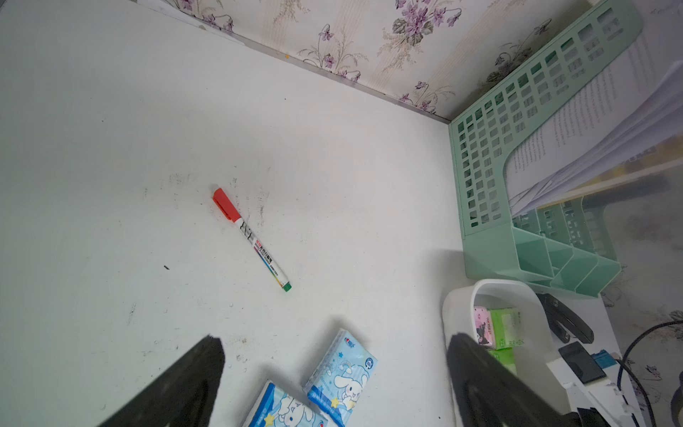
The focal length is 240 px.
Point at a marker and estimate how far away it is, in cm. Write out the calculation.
Pixel: (221, 199)
Endpoints: (215, 191), (288, 290)
Size in the image = sqrt((288 - 215)**2 + (290 - 191)**2) = 123 px
Actual size ~ 14.1 cm
Depth = focal length * actual size / size in the image = 240 * 14.1 / 123 = 27.5 cm
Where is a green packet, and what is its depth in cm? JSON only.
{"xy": [506, 317], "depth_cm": 37.8}
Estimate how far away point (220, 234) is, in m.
0.284
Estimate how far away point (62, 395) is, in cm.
19.9
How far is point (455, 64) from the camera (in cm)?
46.7
